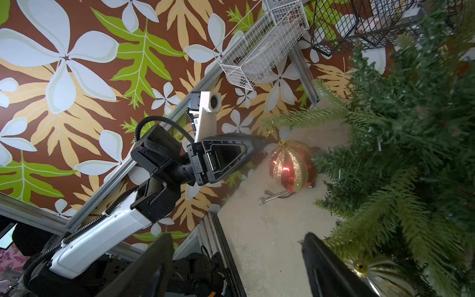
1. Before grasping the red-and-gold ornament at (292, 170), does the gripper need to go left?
no
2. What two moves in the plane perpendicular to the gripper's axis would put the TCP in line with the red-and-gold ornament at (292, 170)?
8.1 cm to the right, 4.9 cm down
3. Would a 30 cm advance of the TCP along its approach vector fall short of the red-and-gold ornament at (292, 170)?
no
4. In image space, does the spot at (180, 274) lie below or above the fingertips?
below
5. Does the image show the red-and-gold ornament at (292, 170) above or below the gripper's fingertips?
above
